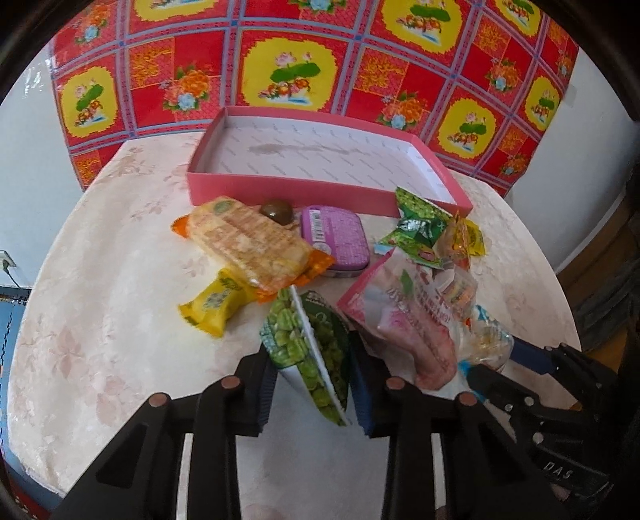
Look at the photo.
[request] Camera-to-spot at pixel [478, 149] range? Reply in plain English.
[reply] Roughly 31.9 cm.
[request] In this picture, how far from the camera is the spot at pixel [396, 212]? Reply in plain English.
[reply] It's 21.2 cm away.
[request] how far is the spot at pixel [396, 212] from the spot at pixel [194, 117] in real life
Reply in plain English.
[reply] Best guess: 28.1 cm.
